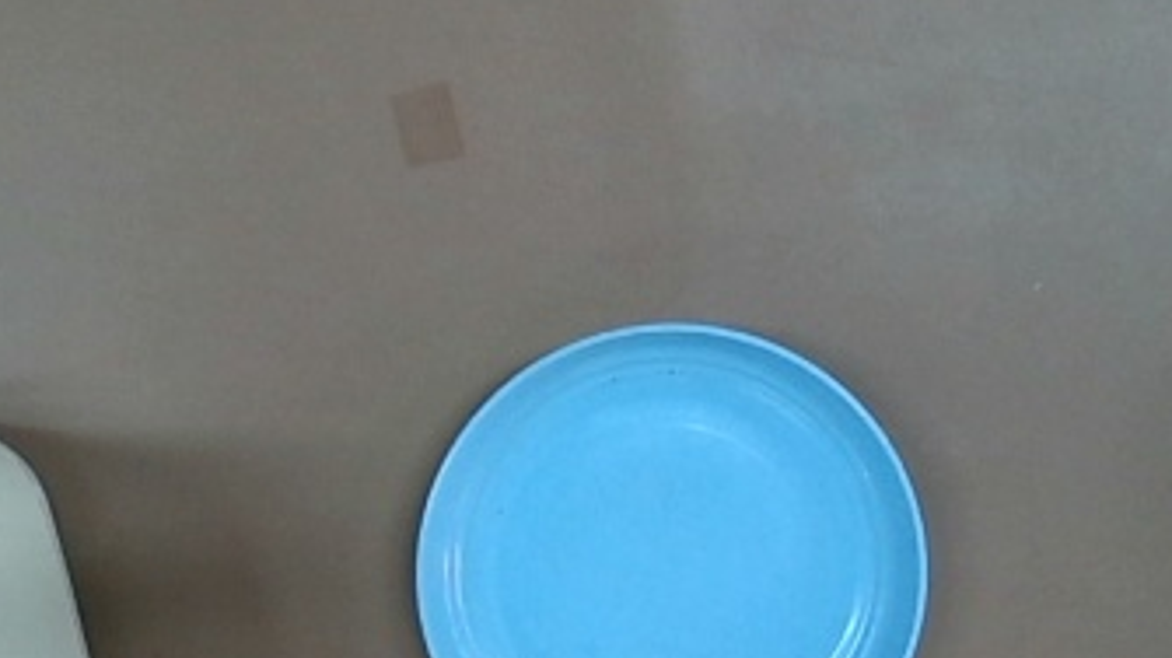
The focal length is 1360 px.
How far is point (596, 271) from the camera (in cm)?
54.2
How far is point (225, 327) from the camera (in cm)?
55.1
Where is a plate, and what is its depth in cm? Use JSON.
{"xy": [673, 530], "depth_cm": 54.5}
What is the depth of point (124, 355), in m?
0.554
